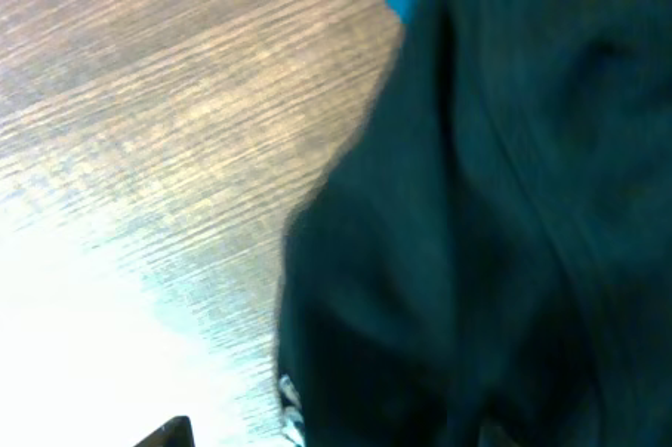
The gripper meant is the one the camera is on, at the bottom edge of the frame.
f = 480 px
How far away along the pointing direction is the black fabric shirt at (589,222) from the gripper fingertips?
Approx. 4.2 cm

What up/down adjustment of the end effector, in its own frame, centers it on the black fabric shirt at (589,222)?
Up: 3.1 cm

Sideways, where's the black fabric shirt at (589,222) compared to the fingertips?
Right: 6.0 cm

